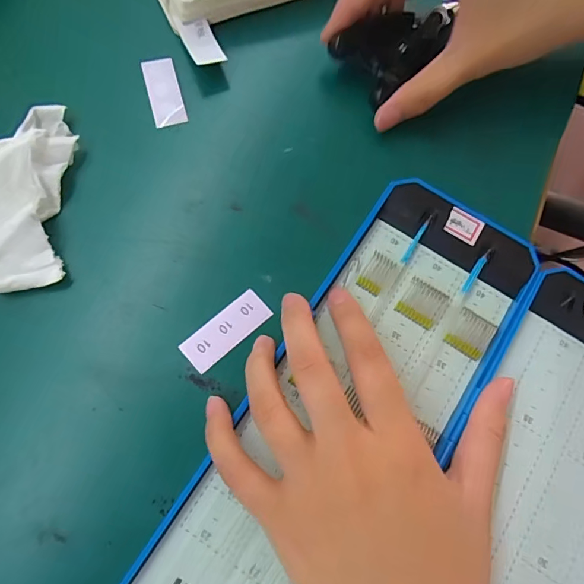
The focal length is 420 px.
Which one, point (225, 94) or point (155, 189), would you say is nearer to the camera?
point (155, 189)

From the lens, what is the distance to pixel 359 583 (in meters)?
0.143

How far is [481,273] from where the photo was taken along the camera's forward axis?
21.6 centimetres

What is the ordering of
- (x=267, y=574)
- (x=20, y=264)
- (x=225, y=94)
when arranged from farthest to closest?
1. (x=225, y=94)
2. (x=20, y=264)
3. (x=267, y=574)

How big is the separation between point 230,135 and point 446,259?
141mm

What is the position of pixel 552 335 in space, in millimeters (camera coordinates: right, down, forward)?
(132, 22, 211)

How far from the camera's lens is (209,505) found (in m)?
0.183

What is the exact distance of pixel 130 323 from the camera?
0.207 metres

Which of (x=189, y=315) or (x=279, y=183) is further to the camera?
(x=279, y=183)

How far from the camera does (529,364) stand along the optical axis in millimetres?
206

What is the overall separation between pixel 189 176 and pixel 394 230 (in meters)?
0.117

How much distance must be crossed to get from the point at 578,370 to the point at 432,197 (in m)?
0.113

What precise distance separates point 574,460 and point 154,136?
272 mm

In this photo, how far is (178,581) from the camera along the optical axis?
174mm

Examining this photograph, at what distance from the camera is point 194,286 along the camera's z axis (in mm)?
215

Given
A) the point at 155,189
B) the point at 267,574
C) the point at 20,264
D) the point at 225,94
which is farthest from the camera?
the point at 225,94

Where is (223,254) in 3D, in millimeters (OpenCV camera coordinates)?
(-36, -20, 221)

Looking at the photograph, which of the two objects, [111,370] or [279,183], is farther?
[279,183]

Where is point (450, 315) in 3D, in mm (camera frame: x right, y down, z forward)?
(80, 12, 210)

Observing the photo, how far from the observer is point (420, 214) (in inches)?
8.72

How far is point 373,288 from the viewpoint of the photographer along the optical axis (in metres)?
0.211

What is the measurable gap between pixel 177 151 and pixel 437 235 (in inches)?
5.94

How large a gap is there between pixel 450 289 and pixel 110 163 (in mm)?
199
